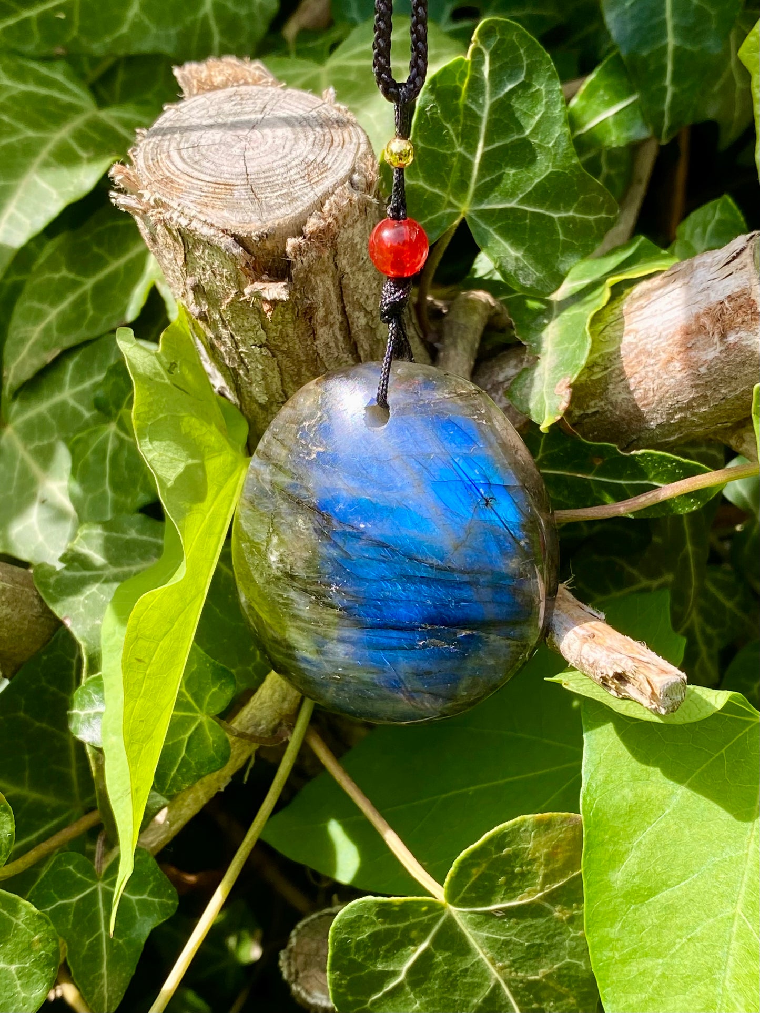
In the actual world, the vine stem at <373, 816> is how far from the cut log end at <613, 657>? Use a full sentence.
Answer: The cut log end at <613, 657> lies at a distance from the vine stem at <373, 816> of about 49 millimetres.
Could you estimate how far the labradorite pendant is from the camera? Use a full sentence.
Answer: Along the camera's viewing axis, the labradorite pendant is 163 millimetres out.
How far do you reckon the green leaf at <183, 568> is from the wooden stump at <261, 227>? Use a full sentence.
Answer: Between the green leaf at <183, 568> and the wooden stump at <261, 227>, the distance is 46 millimetres.
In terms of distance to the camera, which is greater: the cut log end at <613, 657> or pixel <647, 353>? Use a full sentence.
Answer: As for the cut log end at <613, 657> and pixel <647, 353>, the farther away is pixel <647, 353>.
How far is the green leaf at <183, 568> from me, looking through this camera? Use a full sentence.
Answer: Measured from the camera, the green leaf at <183, 568> is 171 millimetres away.
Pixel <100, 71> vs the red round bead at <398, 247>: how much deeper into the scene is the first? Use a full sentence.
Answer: Relative to the red round bead at <398, 247>, pixel <100, 71> is further back by 73 millimetres.
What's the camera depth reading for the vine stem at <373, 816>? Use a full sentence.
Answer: The estimated depth of the vine stem at <373, 816> from the camera is 193 millimetres.
